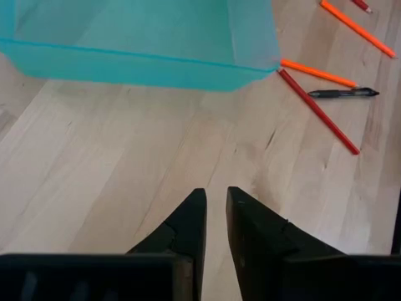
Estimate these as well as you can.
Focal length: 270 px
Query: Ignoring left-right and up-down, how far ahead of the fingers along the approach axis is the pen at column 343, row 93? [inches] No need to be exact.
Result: roughly 12 in
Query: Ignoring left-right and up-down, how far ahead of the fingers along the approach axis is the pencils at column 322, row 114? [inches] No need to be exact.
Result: roughly 11 in
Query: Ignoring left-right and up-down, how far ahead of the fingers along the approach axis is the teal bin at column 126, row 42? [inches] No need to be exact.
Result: roughly 9 in
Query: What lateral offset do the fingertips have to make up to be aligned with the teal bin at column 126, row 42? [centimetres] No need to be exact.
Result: left: 8 cm
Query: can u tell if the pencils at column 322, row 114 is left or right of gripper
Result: right
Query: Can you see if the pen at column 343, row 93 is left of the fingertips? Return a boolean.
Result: false
